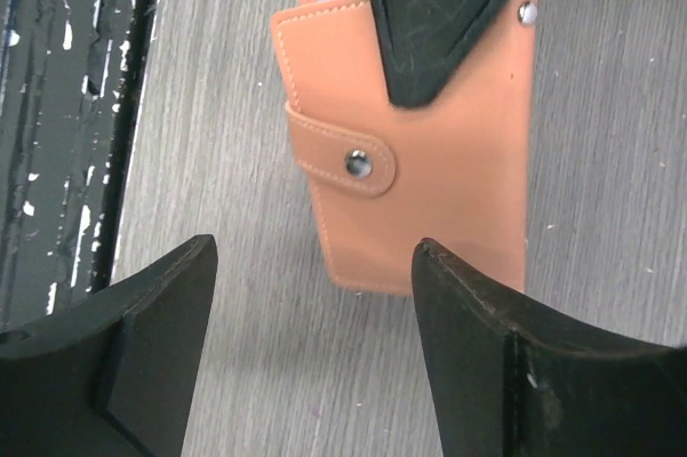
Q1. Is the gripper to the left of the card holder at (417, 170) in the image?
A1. Yep.

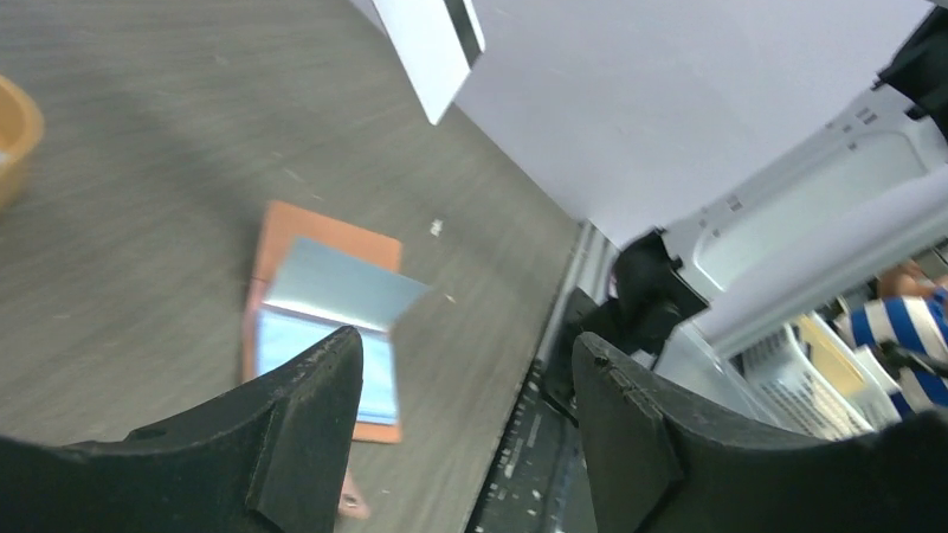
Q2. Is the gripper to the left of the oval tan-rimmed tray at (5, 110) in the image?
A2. Nope.

